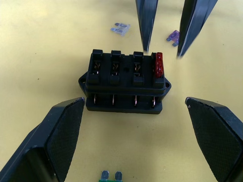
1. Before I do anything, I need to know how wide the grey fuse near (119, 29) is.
2 cm
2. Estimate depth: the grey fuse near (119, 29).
18 cm
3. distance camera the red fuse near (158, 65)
12 cm
